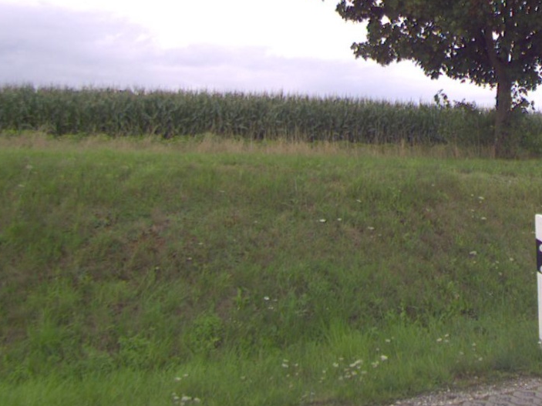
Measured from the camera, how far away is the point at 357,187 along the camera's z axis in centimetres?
866

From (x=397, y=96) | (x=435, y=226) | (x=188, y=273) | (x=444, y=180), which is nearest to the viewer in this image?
(x=188, y=273)

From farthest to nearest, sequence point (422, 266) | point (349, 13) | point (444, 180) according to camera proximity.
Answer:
point (349, 13), point (444, 180), point (422, 266)

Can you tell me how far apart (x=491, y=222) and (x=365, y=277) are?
2075 mm

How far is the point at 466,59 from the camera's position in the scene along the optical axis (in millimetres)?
16567

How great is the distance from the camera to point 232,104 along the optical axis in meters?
26.4

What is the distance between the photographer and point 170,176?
27.0 ft

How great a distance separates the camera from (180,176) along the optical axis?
830cm

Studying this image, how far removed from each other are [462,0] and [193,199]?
883 cm

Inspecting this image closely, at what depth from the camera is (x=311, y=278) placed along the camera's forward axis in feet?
23.9

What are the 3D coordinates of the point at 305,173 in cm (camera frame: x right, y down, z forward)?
(41, -32, 886)

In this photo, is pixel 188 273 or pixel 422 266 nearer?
pixel 188 273

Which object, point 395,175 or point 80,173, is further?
point 395,175

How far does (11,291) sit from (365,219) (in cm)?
350

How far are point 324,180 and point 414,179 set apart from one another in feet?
3.52

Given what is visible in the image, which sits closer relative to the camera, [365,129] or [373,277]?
[373,277]

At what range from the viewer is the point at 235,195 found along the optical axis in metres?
8.22

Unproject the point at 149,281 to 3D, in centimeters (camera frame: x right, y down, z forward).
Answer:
(-100, 64, 690)

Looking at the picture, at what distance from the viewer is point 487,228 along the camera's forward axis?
8537mm

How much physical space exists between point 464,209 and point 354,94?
73.9 feet

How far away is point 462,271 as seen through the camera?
774 cm

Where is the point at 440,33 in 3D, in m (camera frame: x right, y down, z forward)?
(3.64, -3.53, 16.07)

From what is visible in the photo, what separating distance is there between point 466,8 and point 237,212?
8.49 meters
